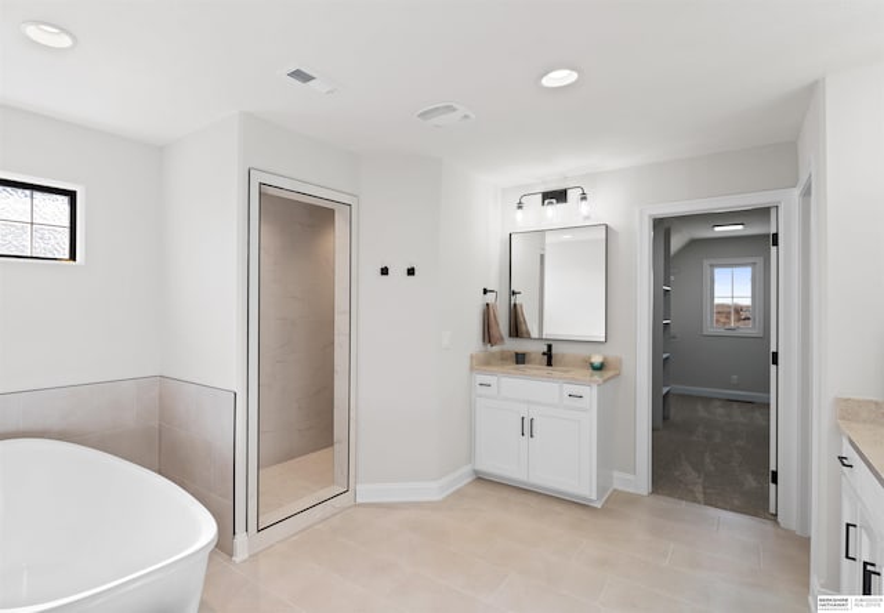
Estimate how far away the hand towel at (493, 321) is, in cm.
388.3
